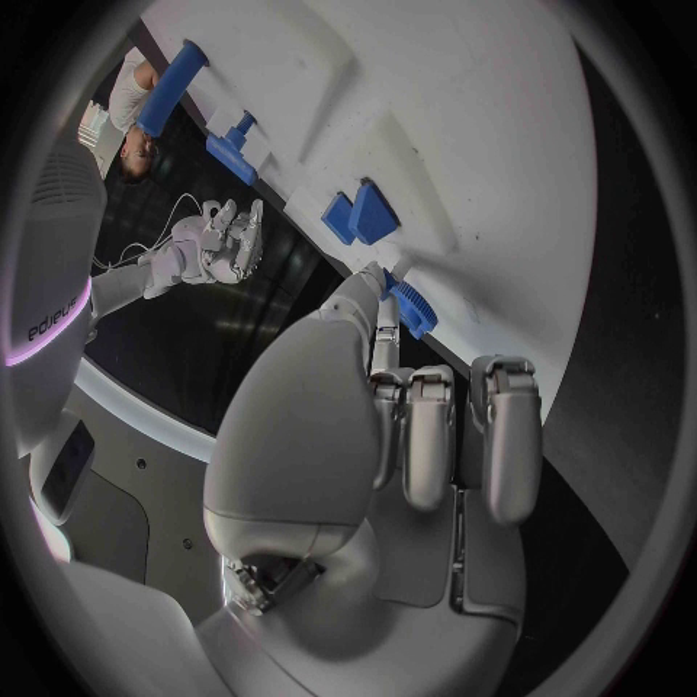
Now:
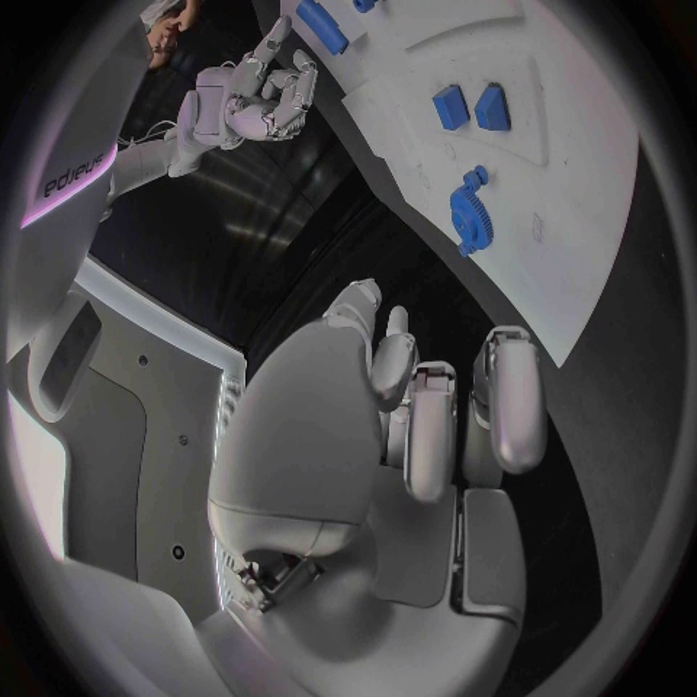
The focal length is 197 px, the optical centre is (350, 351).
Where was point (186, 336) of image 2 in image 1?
[184, 436]
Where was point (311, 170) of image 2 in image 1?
[288, 258]
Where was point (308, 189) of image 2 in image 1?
[286, 281]
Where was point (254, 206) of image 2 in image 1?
[237, 305]
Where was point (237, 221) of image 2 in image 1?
[224, 317]
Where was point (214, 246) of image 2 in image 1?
[203, 347]
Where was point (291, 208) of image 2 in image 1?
[272, 302]
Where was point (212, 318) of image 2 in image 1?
[208, 417]
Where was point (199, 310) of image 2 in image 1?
[195, 409]
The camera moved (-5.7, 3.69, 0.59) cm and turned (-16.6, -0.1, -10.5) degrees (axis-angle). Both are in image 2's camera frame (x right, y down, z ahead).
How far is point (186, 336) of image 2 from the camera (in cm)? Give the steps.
Same point in image 1: (184, 436)
Lens distortion: too large to triangulate
Depth by eye ≈ 124.8 cm
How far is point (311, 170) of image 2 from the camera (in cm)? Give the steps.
Same point in image 1: (288, 258)
Lens distortion: too large to triangulate
Depth by eye ≈ 101.9 cm
